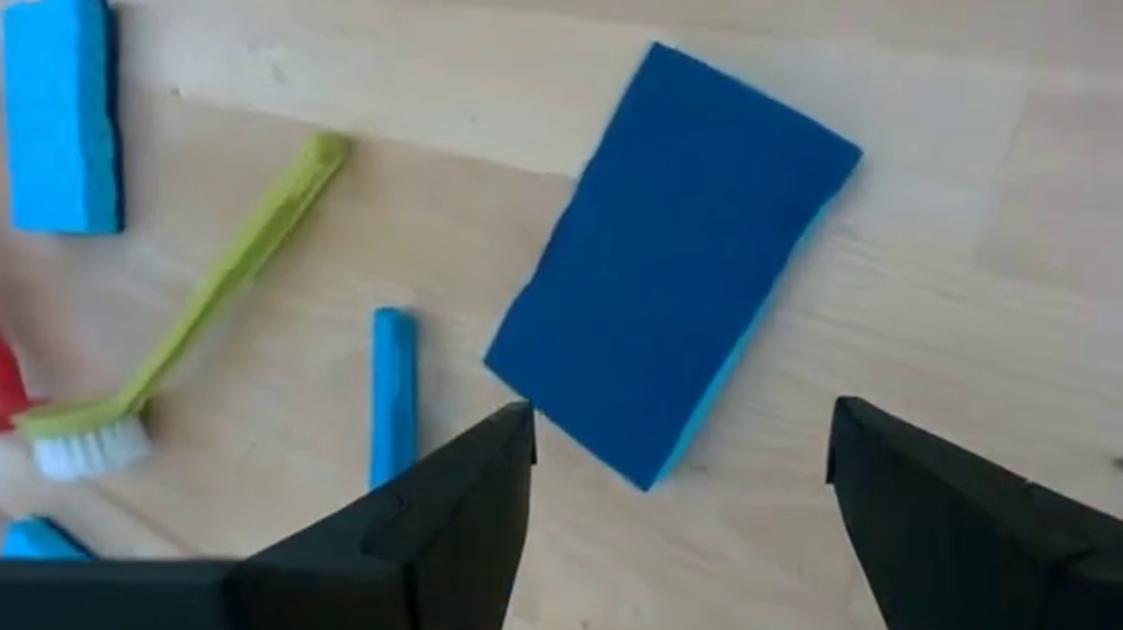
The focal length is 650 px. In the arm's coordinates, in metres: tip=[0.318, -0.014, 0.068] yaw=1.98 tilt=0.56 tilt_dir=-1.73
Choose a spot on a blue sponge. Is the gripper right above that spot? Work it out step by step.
Blue sponge: pixel (669, 260)
Spot straight below the gripper: (782, 365)
Error right in the image ≈ -0.028 m
Error up in the image ≈ 0.028 m
Image right, in the arm's axes = (cos(yaw), sin(yaw)) = (cos(1.98), sin(1.98)) = (-0.398, 0.917)
Image up, in the arm's axes = (-sin(yaw), cos(yaw)) = (-0.917, -0.398)
Move = error right · image right + error up · image up = -0.028 · (-0.398, 0.917) + 0.028 · (-0.917, -0.398) = (-0.015, -0.037) m
New position = tip + move = (0.318, -0.014) + (-0.015, -0.037) = (0.303, -0.051) m
Length of the move = √((-0.015)² + (-0.037)²) = 0.040 m
Lined up (within 0.02 m)? 0.040 ≥ 0.02, so no
